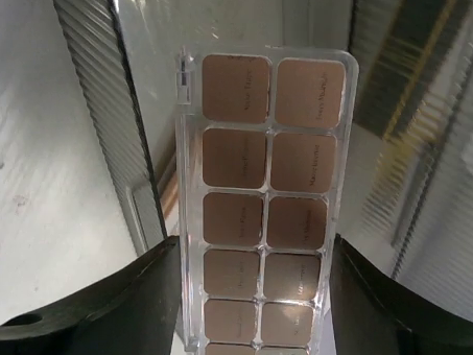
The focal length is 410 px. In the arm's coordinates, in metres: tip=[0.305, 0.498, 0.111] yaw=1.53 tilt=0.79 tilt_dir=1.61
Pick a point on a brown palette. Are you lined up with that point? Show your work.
Brown palette: pixel (259, 216)
Where the gripper would land if lowered vertically: (256, 241)
Error right in the image ≈ -0.004 m
Error up in the image ≈ 0.023 m
Image right, in the arm's axes = (cos(yaw), sin(yaw)) = (cos(1.53), sin(1.53)) = (0.041, 0.999)
Image up, in the arm's axes = (-sin(yaw), cos(yaw)) = (-0.999, 0.041)
Move = error right * image right + error up * image up = -0.004 * (0.041, 0.999) + 0.023 * (-0.999, 0.041) = (-0.023, -0.003) m
Target = tip + move = (0.305, 0.498) + (-0.023, -0.003) = (0.282, 0.495) m
Distance to move = sqrt((-0.023)^2 + (-0.003)^2) = 0.023 m
Lined up (within 0.02 m)? 0.023 >= 0.02, so no
